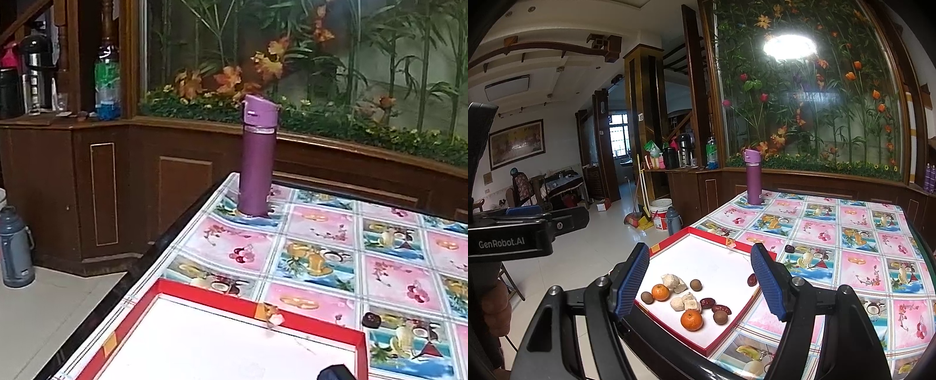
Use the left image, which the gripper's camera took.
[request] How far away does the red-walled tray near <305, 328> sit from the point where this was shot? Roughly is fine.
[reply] 45 cm
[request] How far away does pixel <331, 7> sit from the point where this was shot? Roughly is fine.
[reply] 142 cm
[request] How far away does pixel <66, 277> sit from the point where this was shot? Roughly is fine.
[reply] 172 cm
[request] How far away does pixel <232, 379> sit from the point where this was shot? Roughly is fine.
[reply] 37 cm
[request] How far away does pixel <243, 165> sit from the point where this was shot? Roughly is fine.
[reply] 76 cm
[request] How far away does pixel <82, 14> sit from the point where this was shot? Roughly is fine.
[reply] 153 cm
